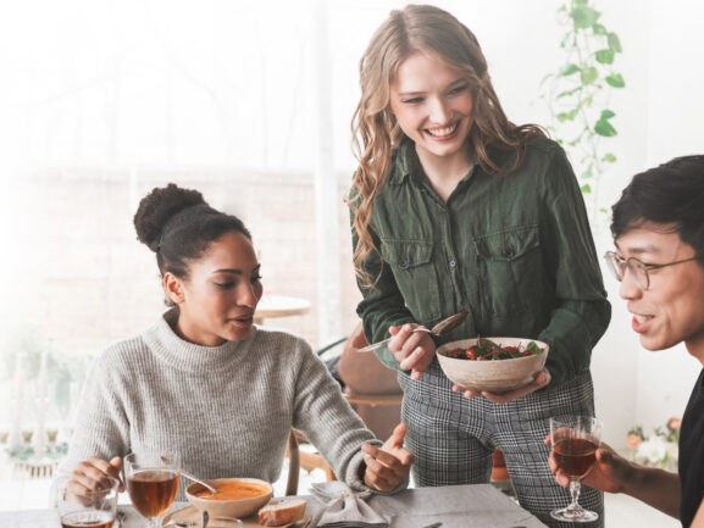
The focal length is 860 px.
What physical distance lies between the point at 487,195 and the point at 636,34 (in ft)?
9.24

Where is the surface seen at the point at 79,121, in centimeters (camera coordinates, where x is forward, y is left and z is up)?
(460, 147, 77)

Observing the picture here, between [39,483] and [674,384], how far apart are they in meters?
3.10

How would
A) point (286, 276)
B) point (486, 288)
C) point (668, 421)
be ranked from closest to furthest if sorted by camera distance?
point (486, 288) → point (668, 421) → point (286, 276)

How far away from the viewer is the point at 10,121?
4461mm

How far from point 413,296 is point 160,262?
0.60 meters

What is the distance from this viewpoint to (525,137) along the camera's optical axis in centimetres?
186

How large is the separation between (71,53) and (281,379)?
321 cm

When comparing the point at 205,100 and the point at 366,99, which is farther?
the point at 205,100

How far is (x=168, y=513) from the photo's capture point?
1.51 meters

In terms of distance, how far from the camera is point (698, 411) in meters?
1.34

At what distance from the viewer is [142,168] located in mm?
4669

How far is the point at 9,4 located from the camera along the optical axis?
14.4ft

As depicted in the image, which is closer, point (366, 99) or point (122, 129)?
point (366, 99)

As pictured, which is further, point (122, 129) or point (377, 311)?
point (122, 129)

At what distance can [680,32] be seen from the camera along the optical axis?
3.99 metres

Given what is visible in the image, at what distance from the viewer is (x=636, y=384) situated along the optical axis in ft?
14.4

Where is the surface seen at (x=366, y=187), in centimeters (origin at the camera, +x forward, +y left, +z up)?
(198, -3, 18)

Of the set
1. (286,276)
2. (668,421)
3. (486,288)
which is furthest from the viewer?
(286,276)

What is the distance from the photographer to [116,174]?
15.3ft

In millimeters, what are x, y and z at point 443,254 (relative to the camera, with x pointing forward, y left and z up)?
(1887, -202, 22)

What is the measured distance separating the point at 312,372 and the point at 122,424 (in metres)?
0.44

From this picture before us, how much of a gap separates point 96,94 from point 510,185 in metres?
3.33
